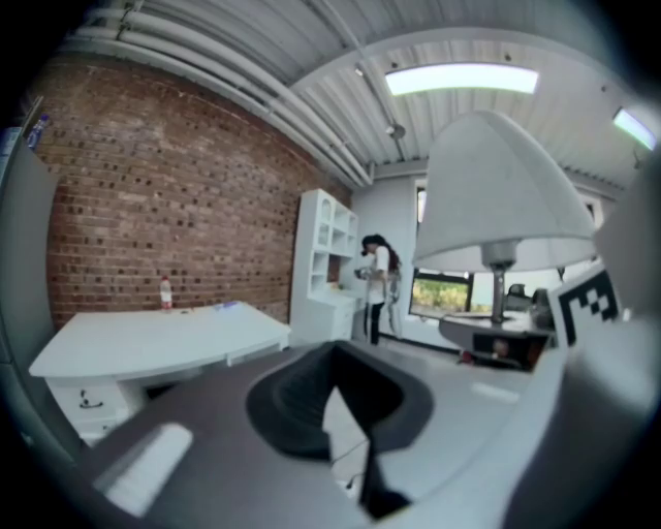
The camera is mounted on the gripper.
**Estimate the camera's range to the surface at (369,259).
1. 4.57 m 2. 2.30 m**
2.

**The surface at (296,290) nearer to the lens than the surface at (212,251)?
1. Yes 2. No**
2.

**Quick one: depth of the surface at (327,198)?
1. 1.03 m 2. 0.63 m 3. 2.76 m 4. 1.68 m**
4.

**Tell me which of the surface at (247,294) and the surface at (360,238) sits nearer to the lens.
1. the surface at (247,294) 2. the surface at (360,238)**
1.

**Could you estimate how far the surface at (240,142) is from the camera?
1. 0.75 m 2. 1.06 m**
2.

